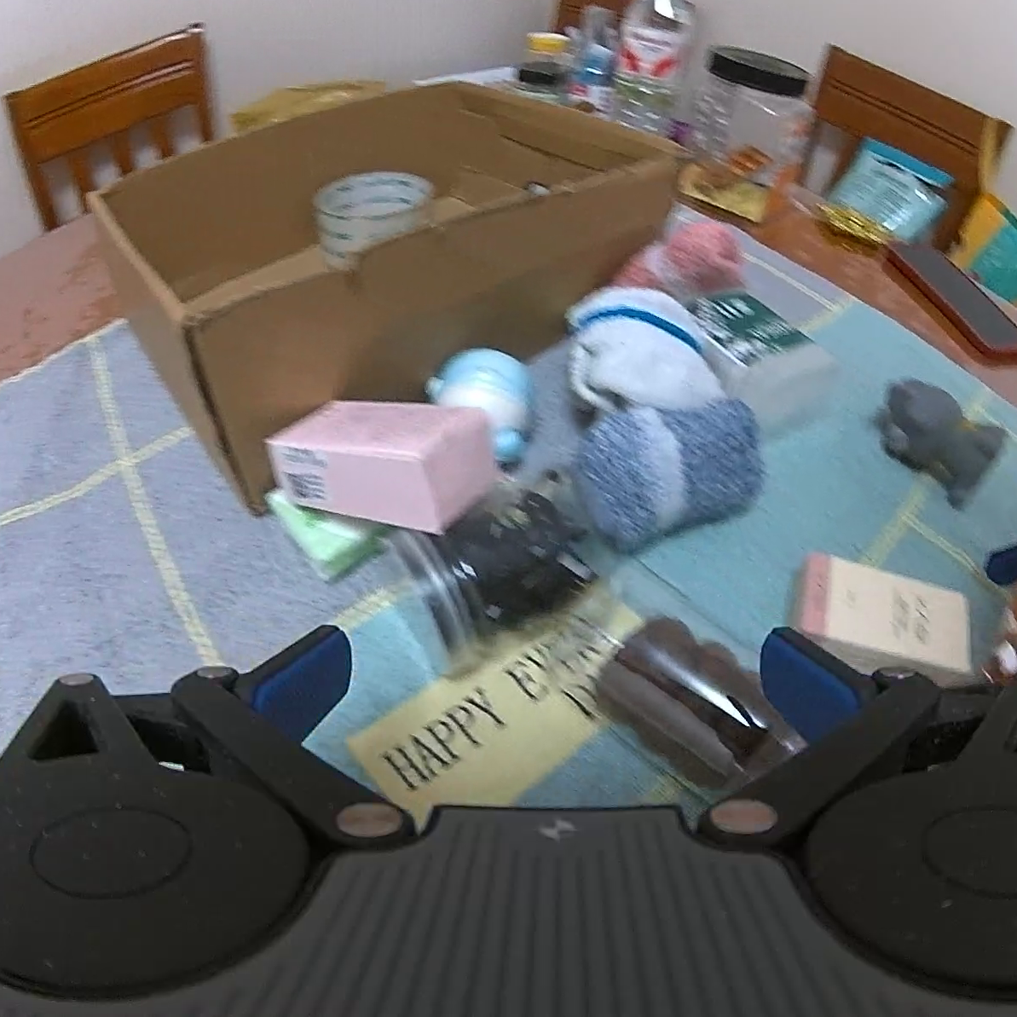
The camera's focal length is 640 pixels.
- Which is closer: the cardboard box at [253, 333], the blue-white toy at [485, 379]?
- The closer one is the cardboard box.
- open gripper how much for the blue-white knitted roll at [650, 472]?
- 2.0 in or so.
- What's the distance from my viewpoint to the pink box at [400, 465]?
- Close to 7.7 in.
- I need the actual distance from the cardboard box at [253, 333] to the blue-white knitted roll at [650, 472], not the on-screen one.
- Just about 6.1 in.
